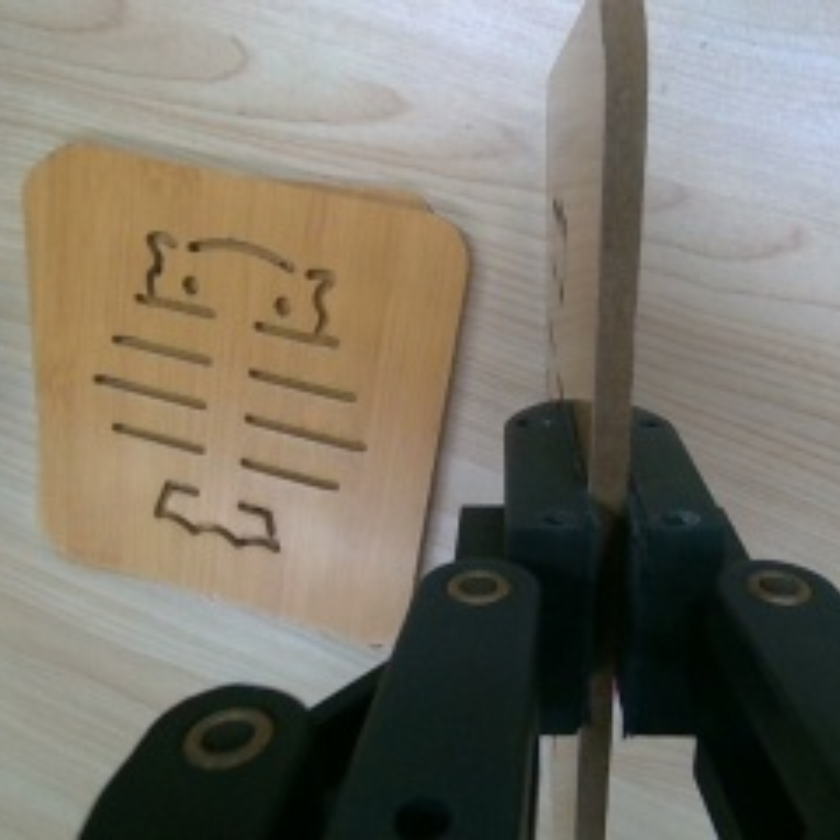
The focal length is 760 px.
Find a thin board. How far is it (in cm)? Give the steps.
Position in the image: (250, 299)
Opposite edges: (187, 585), (255, 178)
Apparent span = sqrt((255 - 187)^2 + (585 - 178)^2) = 413 px
Physical span: about 13.7 cm
Depth = focal length * physical span / apparent span = 760 * 13.7 / 413 = 25.2 cm
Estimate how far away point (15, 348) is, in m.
0.261
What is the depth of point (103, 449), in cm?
25.4
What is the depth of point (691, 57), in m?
0.199
